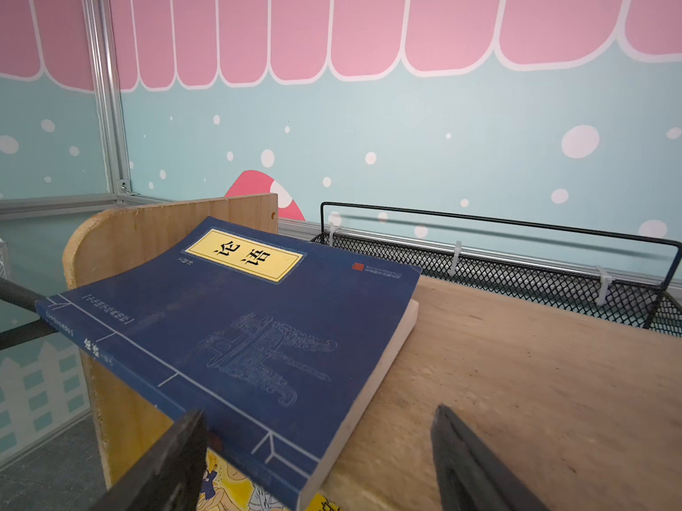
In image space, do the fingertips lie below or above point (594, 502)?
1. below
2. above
2.
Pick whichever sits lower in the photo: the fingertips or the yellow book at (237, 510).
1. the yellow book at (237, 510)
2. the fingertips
1.
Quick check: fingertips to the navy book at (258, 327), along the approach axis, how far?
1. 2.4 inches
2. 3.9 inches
1.
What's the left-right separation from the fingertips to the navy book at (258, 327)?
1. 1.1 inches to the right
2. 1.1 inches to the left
2.
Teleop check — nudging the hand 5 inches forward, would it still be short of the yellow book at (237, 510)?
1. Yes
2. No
2.
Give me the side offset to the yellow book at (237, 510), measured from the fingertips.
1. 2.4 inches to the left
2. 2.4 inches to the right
1.
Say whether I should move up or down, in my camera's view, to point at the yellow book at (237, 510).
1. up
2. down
2.
